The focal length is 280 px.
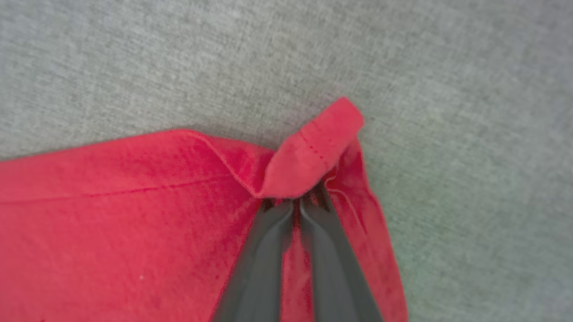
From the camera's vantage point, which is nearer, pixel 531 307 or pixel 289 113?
pixel 289 113

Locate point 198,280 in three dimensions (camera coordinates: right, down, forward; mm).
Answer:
(-31, 42, 96)

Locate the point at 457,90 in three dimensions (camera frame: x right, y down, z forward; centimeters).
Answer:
(5.3, -2.2, 8.3)

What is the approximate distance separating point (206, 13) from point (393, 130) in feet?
0.214

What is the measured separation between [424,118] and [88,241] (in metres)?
0.117

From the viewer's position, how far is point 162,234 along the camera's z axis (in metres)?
0.092

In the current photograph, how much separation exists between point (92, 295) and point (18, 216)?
1.41 inches

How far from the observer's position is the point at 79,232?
0.298ft

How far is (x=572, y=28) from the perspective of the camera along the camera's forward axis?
0.260 ft

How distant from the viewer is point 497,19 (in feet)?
0.256

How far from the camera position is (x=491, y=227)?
96 mm

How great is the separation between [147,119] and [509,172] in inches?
4.70

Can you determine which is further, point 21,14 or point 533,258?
point 533,258

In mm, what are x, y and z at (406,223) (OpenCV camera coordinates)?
(42, 22, 94)

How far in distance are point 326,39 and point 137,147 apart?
0.214ft

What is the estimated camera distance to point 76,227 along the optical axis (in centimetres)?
9.0

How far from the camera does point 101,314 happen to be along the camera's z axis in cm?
9.8

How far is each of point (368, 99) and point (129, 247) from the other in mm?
92

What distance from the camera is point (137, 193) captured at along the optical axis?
0.089 m

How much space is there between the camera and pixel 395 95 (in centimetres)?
8.3
